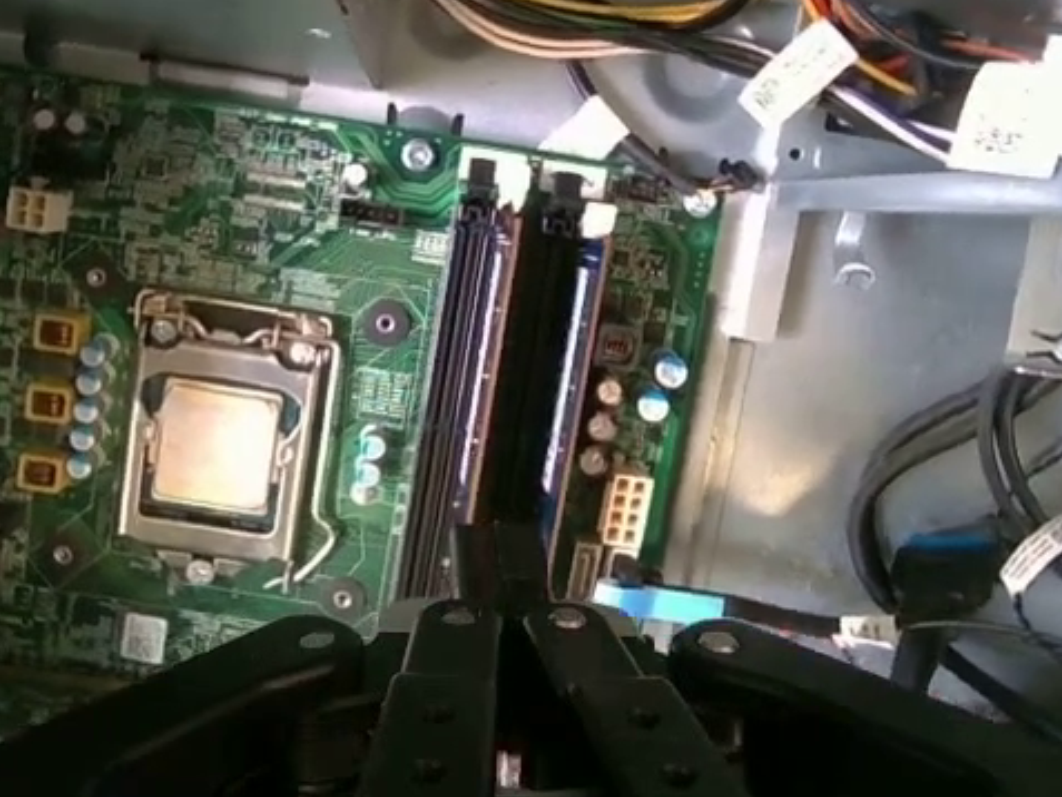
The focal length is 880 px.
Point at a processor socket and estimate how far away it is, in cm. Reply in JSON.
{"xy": [237, 377], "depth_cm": 22.3}
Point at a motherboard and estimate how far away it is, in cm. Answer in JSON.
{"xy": [159, 368], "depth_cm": 22.3}
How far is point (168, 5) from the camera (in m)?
0.15
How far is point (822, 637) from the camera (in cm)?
22.7
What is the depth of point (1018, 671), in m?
0.24
